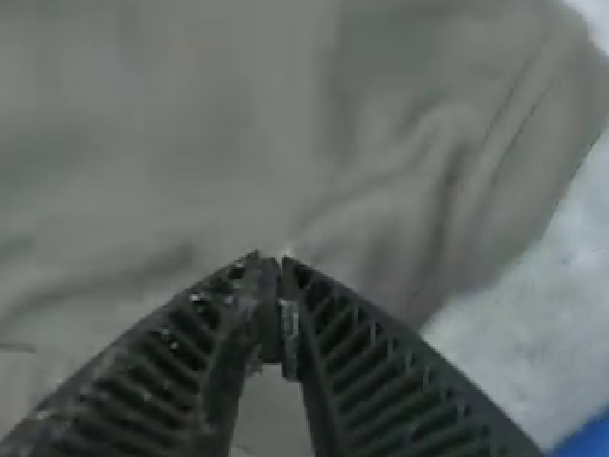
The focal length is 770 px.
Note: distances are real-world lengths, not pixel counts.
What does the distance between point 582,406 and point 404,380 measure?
135 mm

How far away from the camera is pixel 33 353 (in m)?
0.18

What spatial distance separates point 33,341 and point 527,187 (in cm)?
12.3

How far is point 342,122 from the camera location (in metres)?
0.18

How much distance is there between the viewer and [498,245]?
195 millimetres

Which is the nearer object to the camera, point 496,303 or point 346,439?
point 346,439

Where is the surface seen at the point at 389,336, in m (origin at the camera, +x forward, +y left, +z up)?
(0.112, -0.012, -0.015)

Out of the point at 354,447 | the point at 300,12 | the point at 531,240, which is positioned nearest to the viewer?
the point at 354,447

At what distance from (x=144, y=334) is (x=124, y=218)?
0.241 ft

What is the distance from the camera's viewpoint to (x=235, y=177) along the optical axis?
181 millimetres

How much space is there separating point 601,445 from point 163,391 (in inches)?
5.92

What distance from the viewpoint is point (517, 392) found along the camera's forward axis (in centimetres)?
21.5

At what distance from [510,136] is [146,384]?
0.381 feet

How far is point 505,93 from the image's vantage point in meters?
0.18

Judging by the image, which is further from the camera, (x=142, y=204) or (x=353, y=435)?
(x=142, y=204)

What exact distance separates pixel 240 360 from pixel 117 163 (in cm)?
7.7

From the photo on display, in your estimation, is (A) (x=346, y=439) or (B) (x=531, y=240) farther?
(B) (x=531, y=240)

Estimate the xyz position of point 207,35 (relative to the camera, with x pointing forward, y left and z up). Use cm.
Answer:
(17.5, 2.2, 4.4)

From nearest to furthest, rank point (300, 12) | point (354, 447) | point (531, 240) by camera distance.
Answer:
point (354, 447) → point (300, 12) → point (531, 240)

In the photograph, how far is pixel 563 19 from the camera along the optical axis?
0.19 meters

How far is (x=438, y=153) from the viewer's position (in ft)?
0.60

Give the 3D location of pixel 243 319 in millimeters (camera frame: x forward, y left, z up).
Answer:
(120, 9, -14)

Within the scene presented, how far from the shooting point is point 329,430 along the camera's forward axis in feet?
0.34
